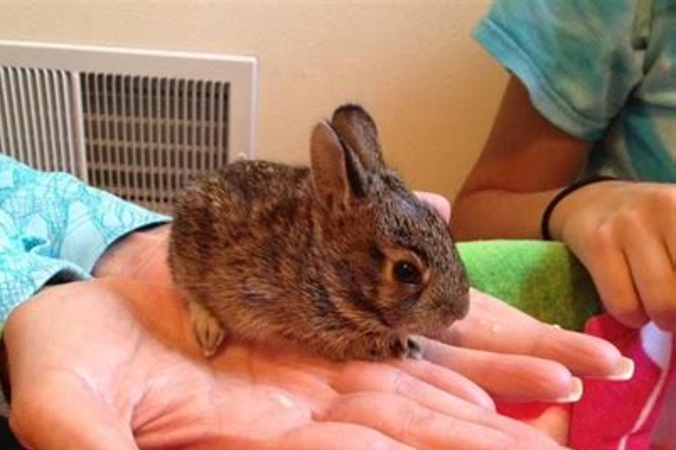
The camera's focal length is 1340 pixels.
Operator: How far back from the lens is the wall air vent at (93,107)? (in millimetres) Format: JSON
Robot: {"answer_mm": 1112}
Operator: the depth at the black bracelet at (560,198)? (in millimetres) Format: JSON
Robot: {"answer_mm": 823}
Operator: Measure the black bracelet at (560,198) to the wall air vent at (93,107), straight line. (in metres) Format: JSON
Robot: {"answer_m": 0.447}
